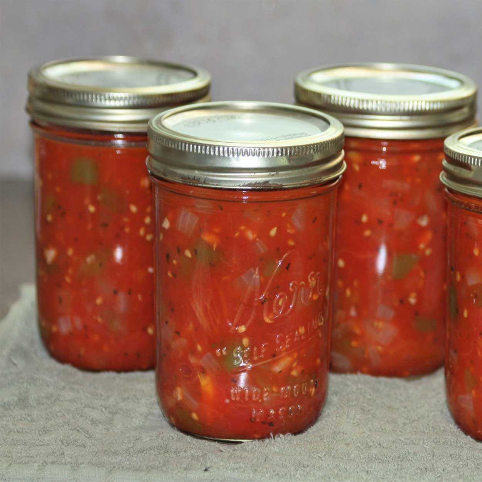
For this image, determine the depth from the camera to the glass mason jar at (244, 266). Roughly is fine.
714 millimeters
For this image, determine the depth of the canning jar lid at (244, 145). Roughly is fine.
698 millimeters
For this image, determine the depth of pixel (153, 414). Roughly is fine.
775 millimeters
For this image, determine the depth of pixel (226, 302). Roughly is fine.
718 millimeters
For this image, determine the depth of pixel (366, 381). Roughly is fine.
815 millimeters
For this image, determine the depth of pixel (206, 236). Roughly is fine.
712 millimeters
